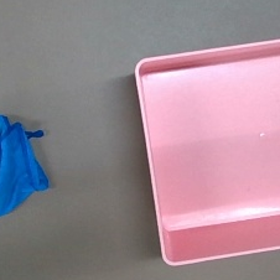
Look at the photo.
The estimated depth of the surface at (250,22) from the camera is 62.2 cm.
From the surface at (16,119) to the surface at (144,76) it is 17.7 cm.
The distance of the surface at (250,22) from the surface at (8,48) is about 31.5 cm.
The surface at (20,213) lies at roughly 64.0 cm from the camera.
